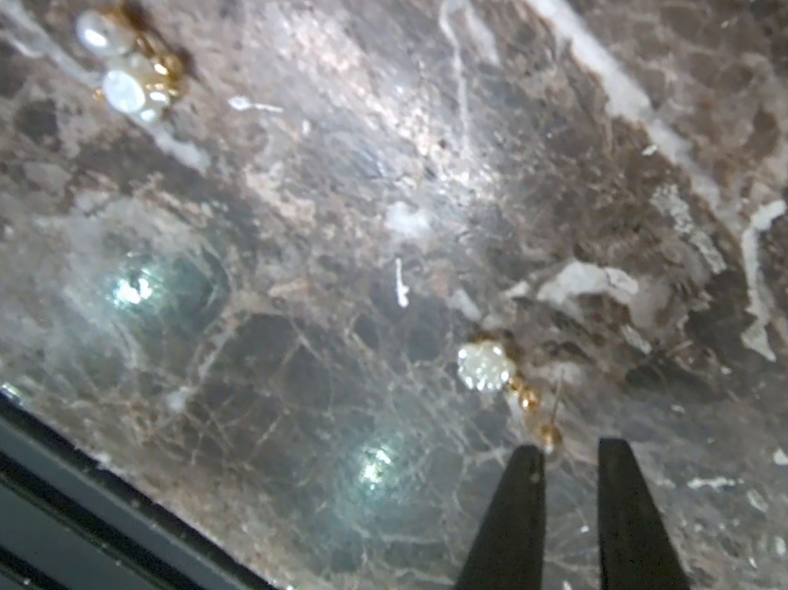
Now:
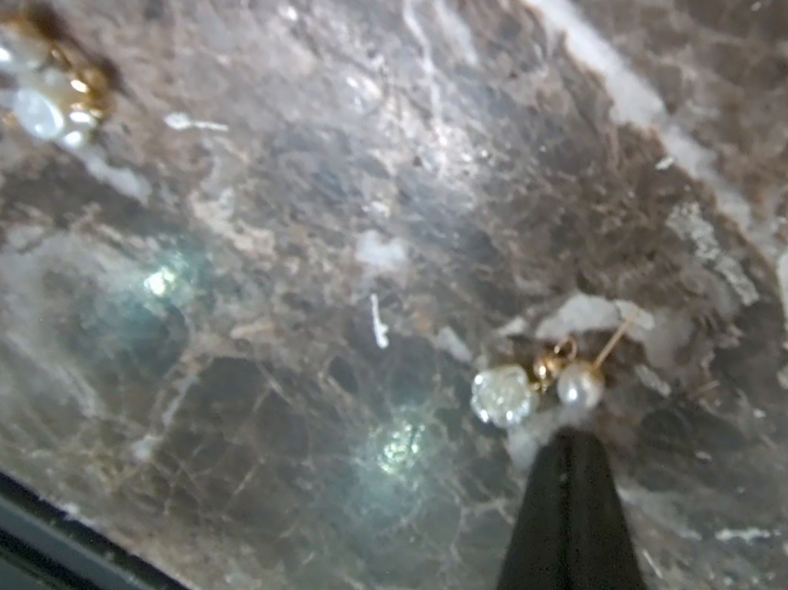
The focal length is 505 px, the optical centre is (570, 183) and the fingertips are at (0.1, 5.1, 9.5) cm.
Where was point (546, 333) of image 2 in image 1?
[546, 295]
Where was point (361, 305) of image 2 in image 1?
[387, 268]
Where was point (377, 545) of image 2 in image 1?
[385, 493]
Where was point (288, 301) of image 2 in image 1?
[323, 263]
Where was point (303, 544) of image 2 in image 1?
[317, 493]
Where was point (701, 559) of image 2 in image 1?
[675, 506]
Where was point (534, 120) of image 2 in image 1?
[543, 111]
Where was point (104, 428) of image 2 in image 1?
[143, 380]
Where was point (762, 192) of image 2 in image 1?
[729, 177]
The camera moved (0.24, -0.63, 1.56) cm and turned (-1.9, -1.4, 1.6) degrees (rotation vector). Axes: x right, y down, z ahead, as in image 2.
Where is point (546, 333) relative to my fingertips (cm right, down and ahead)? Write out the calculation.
Same point in image 1: (546, 295)
Lens distortion: small
Without the rotation = (546, 295) rotated by (1.9, 1.4, -1.6) degrees = (561, 278)
Shift in y = 278 - 333 = -55 px
Pixels from centre = 278 - 183 = 95 px
Depth = (focal length × move down - pixels from centre × move ahead) / shift = (505 × (-0.63) - 95 × 1.56) / (-55) = (-318.15 - 148.2) / (-55) = -466.35 / (-55) = 8.5 cm
Right of the camera = (x - centre x) × depth / focal length = (546 - 570) × 8.5 / 505 = -0.4 cm
Down from the camera = (y - centre y) × depth / focal length = (333 - 183) × 8.5 / 505 = 2.5 cm
From the fingertips = (right, down, depth) - fingertips = (-0.4, 2.5, 8.5) - (0.1, 5.1, 9.5) = (-0.5, -2.6, -1.0) cm
Between the fingers? no
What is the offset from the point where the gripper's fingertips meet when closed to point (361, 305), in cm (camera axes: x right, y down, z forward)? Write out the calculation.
Same point in image 1: (387, 268)
Lens distortion: small
Without the rotation = (387, 268) rotated by (1.9, 1.4, -1.6) degrees = (404, 255)
Shift in y = 255 - 305 = -50 px
Pixels from centre = 255 - 183 = 72 px
Depth = (focal length × move down - pixels from centre × move ahead) / shift = (505 × (-0.63) - 72 × 1.56) / (-50) = (-318.15 - 112.32) / (-50) = -430.47 / (-50) = 8.6 cm
Right of the camera = (x - centre x) × depth / focal length = (361 - 570) × 8.6 / 505 = -3.6 cm
Down from the camera = (y - centre y) × depth / focal length = (305 - 183) × 8.6 / 505 = 2.1 cm
From the fingertips = (right, down, depth) - fingertips = (-3.6, 2.1, 8.6) - (0.1, 5.1, 9.5) = (-3.7, -3.0, -0.9) cm
Between the fingers? no
